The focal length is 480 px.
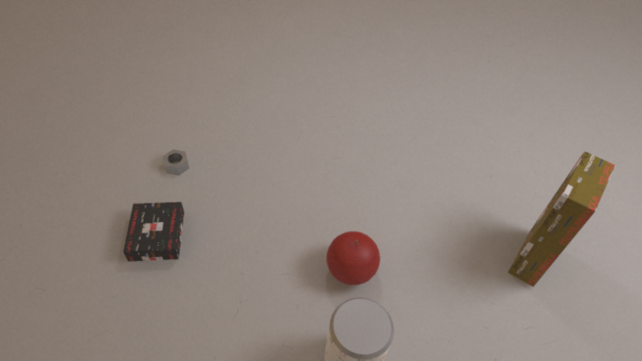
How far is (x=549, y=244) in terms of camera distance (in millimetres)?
642

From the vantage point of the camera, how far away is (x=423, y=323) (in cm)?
66.7

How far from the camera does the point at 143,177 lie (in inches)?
31.87

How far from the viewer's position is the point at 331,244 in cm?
67.9

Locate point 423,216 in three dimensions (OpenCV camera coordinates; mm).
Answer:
(168, 59, 788)

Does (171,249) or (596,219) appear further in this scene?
(596,219)

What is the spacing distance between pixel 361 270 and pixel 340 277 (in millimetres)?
33

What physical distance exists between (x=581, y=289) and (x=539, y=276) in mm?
82

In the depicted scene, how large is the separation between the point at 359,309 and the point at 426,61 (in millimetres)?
685

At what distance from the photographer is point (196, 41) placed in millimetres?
1071

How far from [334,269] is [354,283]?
1.38 inches

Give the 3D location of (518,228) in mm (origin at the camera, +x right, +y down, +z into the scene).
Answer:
(323, 79, 781)

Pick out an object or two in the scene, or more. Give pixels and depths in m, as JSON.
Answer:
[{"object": "box", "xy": [562, 218], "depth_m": 0.603}, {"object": "can", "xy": [358, 339], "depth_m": 0.533}, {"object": "nut", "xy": [173, 158], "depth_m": 0.830}]

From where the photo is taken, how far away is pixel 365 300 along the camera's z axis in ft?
1.852

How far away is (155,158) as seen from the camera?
2.753 ft

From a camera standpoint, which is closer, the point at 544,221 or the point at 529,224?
the point at 544,221

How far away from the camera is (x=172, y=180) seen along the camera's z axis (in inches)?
31.83
